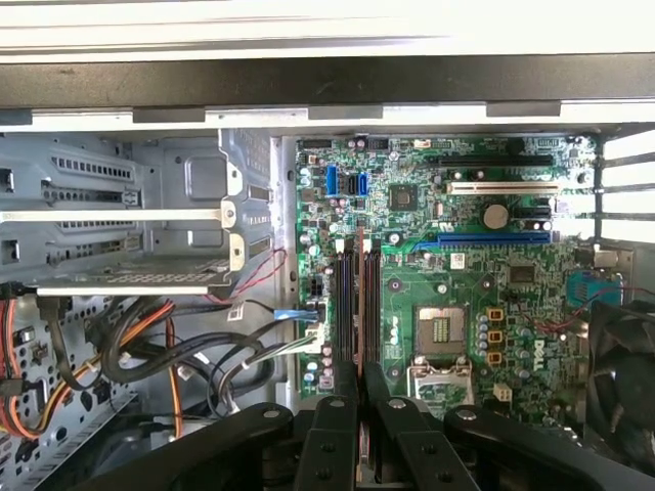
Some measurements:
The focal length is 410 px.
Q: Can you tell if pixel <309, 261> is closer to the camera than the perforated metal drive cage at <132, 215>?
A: No
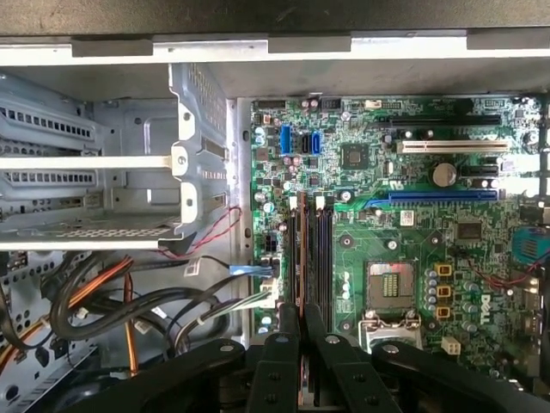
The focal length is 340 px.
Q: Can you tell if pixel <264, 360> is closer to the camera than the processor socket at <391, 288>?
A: Yes
